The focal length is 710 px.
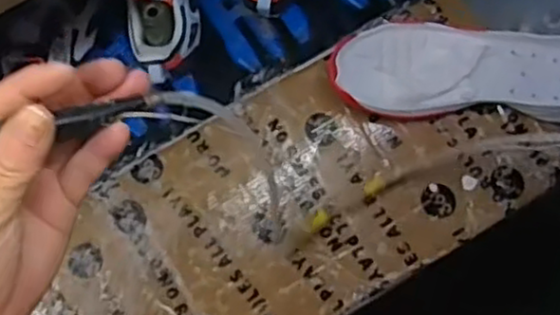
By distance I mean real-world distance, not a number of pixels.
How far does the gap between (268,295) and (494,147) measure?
0.843ft

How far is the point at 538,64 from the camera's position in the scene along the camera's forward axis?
2.277ft

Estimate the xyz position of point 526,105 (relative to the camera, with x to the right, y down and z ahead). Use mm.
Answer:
(232, -50, 691)

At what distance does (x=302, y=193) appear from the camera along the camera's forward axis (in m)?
0.687

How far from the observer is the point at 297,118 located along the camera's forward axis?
702mm

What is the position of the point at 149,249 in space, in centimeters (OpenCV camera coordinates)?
(-12.5, 8.7, 67.3)

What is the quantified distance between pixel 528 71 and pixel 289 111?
9.02 inches

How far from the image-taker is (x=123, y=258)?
67.0cm

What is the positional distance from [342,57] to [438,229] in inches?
7.31

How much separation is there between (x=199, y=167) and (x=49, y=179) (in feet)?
1.083

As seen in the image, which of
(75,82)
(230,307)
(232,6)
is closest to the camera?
(75,82)

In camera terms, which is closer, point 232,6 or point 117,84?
point 117,84

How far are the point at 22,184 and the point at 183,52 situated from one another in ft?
1.300

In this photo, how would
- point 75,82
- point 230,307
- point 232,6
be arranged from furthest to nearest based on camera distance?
point 232,6, point 230,307, point 75,82

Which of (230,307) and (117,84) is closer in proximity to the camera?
(117,84)

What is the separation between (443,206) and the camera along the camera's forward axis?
0.691m

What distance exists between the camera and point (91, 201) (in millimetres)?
674

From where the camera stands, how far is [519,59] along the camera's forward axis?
69.3cm

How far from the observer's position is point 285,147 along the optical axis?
0.696 metres

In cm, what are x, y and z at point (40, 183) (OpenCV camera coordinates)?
(-12.3, 1.3, 35.6)

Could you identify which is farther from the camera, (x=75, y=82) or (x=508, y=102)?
(x=508, y=102)

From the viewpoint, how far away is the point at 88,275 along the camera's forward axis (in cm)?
66.5

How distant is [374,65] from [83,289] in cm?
35.0
